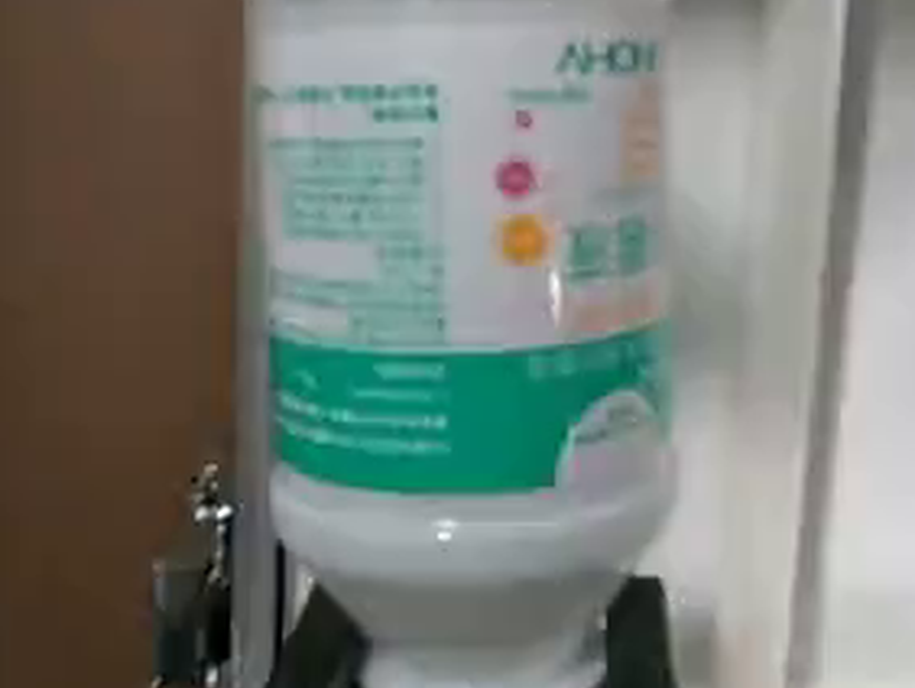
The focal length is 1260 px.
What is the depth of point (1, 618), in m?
0.282
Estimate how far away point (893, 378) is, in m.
0.214
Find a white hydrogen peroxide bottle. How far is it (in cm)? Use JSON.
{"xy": [459, 76], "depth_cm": 11.8}
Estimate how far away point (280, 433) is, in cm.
13.2
